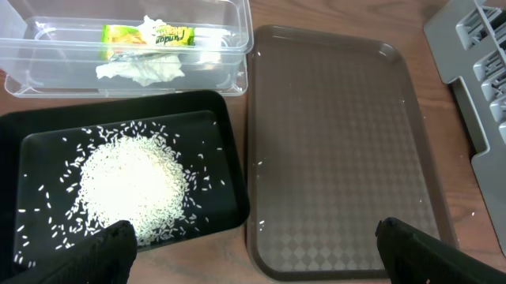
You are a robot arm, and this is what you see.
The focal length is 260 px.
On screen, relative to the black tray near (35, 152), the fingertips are lower.
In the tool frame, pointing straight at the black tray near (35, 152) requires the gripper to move down.
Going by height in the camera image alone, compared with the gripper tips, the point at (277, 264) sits lower.
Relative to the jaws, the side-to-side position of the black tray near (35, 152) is 0.274 m to the left.
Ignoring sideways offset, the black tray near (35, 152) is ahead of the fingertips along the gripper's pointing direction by 0.208 m.
